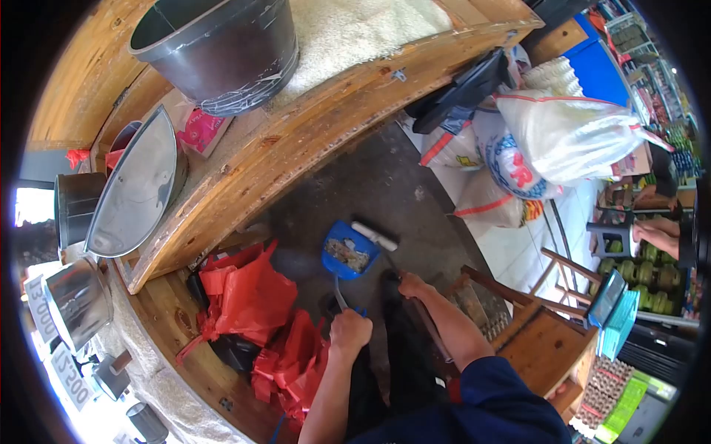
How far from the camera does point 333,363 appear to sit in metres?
0.34

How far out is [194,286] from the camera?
0.49 meters

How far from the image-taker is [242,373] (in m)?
0.47

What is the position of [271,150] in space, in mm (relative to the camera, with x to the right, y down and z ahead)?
(-156, -135, 347)

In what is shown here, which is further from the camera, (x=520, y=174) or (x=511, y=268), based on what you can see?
(x=511, y=268)

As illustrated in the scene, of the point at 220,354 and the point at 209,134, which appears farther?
the point at 220,354

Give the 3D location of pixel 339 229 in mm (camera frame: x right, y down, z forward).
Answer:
(-118, -3, 1111)

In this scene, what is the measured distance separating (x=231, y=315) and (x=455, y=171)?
3.670 ft

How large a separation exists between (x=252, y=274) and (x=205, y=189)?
0.38m

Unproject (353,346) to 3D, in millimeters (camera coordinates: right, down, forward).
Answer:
(-18, 200, 357)

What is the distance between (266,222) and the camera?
3.518 feet

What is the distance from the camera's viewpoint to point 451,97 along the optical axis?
23.93 inches

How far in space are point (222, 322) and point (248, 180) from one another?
0.36 m

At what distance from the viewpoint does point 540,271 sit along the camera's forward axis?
117.3cm

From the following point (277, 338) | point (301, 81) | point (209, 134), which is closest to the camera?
point (301, 81)

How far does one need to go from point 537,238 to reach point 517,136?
984 mm

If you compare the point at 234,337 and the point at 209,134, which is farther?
the point at 234,337

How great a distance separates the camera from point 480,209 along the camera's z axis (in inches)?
38.50

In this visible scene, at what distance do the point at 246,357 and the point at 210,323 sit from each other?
5.95 inches

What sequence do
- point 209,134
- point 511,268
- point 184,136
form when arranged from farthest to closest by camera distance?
point 511,268 > point 209,134 > point 184,136

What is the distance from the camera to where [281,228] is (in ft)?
3.64

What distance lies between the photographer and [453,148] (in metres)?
0.90

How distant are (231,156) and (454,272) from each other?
3.866 ft
